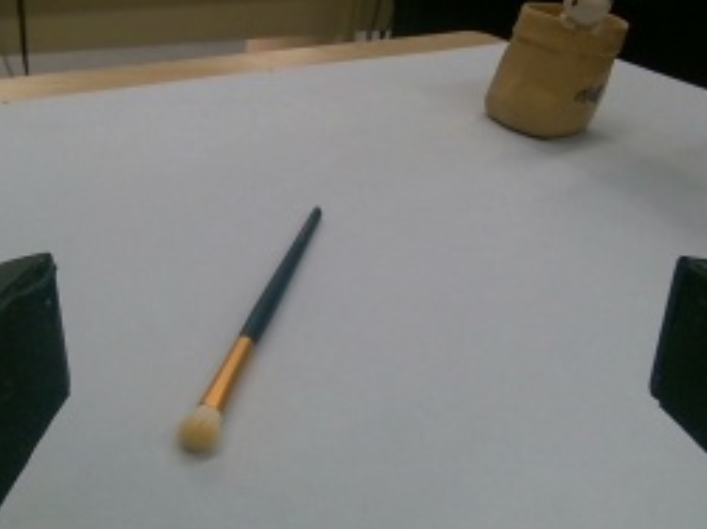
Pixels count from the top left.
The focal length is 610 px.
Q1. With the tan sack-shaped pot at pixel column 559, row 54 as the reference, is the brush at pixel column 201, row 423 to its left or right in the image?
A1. left

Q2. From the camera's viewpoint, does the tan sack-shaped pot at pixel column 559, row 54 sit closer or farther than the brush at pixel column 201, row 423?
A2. farther

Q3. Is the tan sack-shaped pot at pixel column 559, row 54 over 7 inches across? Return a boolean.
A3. false

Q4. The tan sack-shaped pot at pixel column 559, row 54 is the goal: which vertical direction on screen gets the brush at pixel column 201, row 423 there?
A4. up

